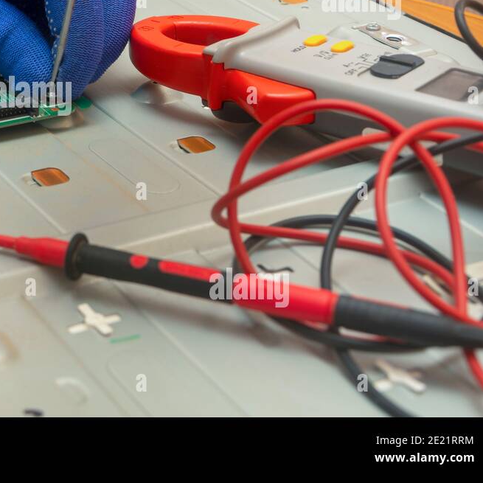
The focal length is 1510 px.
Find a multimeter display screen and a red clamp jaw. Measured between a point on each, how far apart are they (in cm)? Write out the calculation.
Multimeter display screen: pixel (456, 84), depth: about 57.1 cm
Red clamp jaw: pixel (204, 75), depth: about 61.8 cm
Offset in the image plane: about 9.0 cm
Depth offset = 61.8 - 57.1 = 4.7 cm
Distance = sqrt(offset in the image plane^2 + depth offset^2) = sqrt(9.0^2 + 4.7^2) = 10.2 cm
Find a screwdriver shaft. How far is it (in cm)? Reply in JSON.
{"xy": [67, 20], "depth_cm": 61.7}
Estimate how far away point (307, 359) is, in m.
0.49
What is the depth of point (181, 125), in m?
0.62
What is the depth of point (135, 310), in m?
0.51
